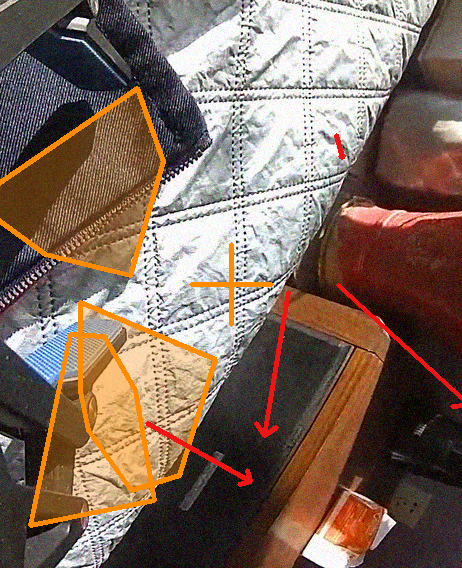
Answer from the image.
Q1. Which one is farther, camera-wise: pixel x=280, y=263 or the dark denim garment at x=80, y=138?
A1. Pixel x=280, y=263.

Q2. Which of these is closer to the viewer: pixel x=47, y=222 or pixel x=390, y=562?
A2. Looks like pixel x=47, y=222.

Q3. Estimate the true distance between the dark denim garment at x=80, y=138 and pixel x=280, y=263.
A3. I get 134 millimetres.

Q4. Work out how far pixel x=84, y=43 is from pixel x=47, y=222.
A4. 74 millimetres or so.

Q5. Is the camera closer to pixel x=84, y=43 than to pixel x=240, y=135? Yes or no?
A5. Yes

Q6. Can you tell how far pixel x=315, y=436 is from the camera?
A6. 636 millimetres from the camera.

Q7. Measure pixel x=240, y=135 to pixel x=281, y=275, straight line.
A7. Around 82 millimetres, point to point.

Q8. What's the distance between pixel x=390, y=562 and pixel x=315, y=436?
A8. About 400 millimetres apart.

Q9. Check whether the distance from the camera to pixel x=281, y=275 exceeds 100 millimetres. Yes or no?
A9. Yes

